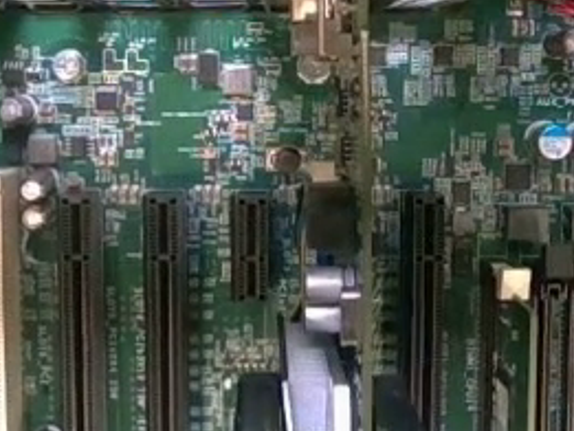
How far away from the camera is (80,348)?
212 mm

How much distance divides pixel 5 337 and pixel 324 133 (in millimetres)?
89

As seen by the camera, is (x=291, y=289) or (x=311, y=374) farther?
(x=291, y=289)

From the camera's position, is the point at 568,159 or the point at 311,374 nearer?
the point at 311,374

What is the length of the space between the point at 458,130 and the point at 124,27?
3.30 inches

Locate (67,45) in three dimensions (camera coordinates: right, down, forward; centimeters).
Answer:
(-5.3, -4.1, 20.3)

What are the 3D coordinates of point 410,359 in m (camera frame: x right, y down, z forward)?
(0.030, 0.034, 0.215)

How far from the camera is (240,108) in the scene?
0.206m

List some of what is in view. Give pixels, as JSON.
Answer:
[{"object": "gpu", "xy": [328, 256]}]

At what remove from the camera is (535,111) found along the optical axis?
8.19 inches

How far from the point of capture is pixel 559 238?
0.699 feet

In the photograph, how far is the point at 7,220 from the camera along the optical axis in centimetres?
20.0

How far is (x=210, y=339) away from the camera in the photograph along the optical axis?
0.706ft

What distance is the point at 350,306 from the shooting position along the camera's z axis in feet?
0.469

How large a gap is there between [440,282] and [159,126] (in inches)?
3.01

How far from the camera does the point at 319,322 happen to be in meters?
0.148
